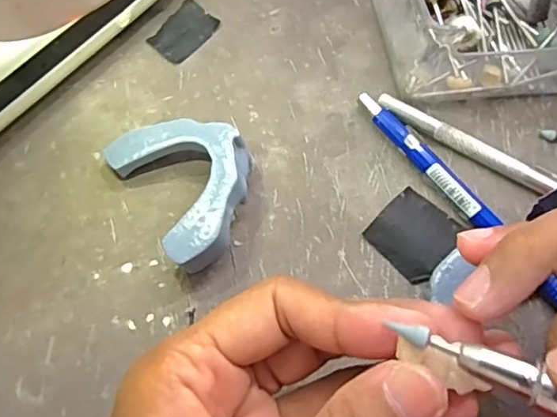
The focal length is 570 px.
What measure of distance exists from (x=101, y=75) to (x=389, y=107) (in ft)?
0.433

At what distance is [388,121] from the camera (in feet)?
0.798

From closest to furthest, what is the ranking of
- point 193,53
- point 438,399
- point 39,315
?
point 438,399, point 39,315, point 193,53

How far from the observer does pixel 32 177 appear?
0.234 metres

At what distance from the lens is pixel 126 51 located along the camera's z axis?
25.9cm

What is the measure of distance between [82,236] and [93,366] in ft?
0.159

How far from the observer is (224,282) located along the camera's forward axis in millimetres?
225

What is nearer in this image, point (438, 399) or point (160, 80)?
point (438, 399)

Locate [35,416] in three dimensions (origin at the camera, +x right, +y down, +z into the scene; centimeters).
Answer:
(-8.3, 6.9, 20.4)

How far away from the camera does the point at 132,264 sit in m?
0.225

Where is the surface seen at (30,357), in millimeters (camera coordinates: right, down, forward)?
(-88, 51, 210)

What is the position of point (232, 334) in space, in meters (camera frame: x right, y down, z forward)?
(-0.013, 0.034, 0.167)

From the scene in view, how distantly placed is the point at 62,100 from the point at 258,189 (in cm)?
9.7

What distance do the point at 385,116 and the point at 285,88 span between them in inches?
1.88

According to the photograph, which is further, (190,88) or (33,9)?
(190,88)

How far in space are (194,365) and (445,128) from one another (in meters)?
0.147

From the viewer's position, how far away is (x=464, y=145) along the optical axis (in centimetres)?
24.4

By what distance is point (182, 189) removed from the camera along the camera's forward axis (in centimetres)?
23.7

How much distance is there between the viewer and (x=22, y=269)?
221 mm

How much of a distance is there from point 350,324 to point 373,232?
0.080 metres

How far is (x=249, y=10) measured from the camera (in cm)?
27.2

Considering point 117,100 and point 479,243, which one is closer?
point 479,243

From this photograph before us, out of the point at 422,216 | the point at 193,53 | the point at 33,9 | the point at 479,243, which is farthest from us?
the point at 193,53
